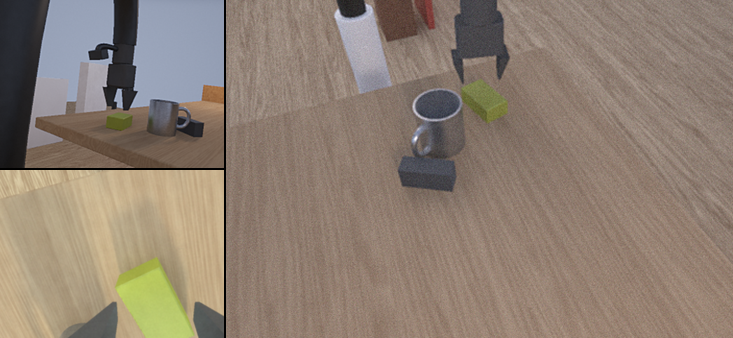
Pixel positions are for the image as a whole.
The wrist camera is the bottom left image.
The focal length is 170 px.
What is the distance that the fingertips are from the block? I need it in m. ~0.021 meters
